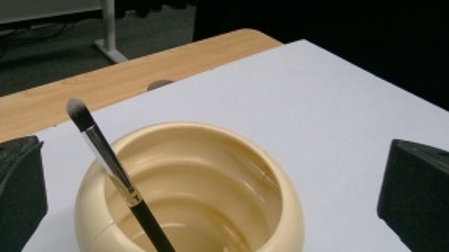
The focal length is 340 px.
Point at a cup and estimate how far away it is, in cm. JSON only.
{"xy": [190, 219], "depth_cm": 22.5}
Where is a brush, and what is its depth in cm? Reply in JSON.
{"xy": [119, 176], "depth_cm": 12.9}
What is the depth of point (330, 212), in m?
0.27
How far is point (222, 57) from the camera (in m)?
0.49
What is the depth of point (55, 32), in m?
1.97
